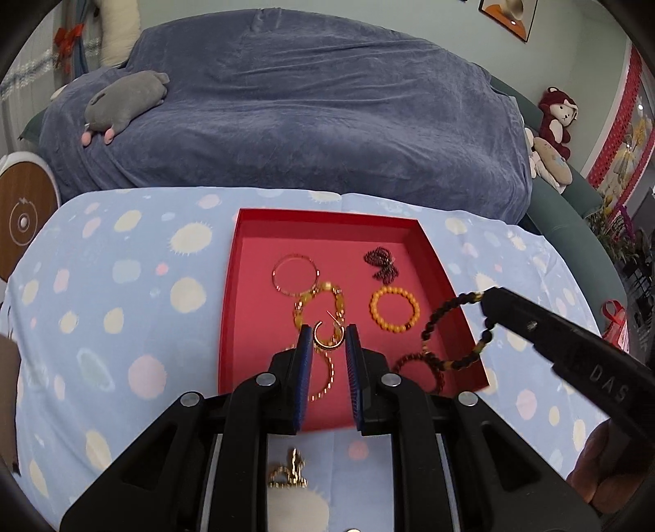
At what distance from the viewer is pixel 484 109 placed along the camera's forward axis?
961 millimetres

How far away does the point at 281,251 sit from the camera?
315mm

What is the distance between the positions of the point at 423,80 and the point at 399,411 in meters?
1.373

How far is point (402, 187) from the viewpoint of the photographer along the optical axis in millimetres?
848

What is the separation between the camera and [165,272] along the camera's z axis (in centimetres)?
26.3

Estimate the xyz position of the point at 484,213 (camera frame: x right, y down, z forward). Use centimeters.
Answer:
(69.9, -23.4, 95.5)

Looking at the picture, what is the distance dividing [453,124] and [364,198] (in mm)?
962

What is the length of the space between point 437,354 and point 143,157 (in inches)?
37.68

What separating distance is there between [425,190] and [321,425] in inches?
34.37

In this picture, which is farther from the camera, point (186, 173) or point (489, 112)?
point (489, 112)

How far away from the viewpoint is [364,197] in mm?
437

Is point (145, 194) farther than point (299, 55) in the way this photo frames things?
No

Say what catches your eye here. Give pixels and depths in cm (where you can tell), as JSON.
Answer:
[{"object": "gold hoop earring", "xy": [326, 337]}, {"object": "dark red bracelet", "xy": [422, 364]}, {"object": "blue blanket", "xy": [307, 111], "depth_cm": 82.8}, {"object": "dark purple chain", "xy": [381, 264]}, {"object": "round wooden stand", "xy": [21, 221]}, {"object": "thin gold bangle", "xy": [295, 273]}]

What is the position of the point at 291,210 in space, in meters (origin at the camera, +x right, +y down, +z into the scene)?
(-0.044, -0.067, 0.298)

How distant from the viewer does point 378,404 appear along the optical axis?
0.232 ft

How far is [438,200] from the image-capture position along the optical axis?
2.943ft

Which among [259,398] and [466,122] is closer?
[259,398]

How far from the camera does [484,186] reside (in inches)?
34.59
